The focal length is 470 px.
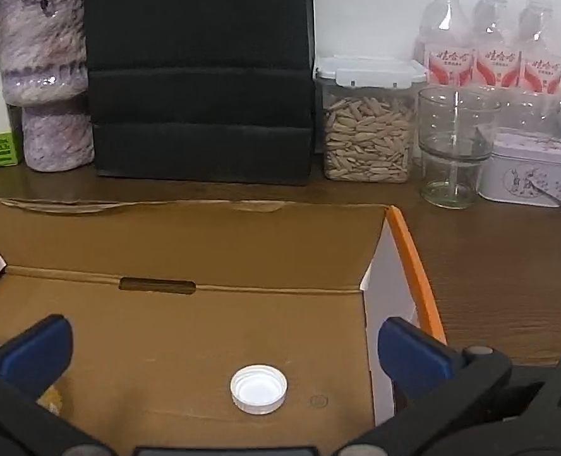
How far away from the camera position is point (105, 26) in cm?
45.4

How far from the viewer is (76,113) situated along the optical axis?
0.529 meters

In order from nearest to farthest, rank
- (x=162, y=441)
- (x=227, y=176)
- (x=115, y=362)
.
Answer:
(x=162, y=441), (x=115, y=362), (x=227, y=176)

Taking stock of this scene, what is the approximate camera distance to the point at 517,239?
1.315 ft

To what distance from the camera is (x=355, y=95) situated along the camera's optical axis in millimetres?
462

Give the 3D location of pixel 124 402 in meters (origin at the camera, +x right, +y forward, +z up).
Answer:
(-0.085, 0.240, -0.099)

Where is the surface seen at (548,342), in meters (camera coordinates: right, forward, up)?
(0.186, 0.279, -0.079)

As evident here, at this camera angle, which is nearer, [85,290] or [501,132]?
[85,290]

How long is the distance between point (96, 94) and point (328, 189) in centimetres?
28.0

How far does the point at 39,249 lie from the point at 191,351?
15.3 cm

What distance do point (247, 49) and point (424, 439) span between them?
442 mm

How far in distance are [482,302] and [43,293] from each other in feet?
1.070

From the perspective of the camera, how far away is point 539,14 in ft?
1.509

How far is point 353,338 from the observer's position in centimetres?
29.1

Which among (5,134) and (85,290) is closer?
(85,290)

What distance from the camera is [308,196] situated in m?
0.485

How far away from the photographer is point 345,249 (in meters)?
0.314
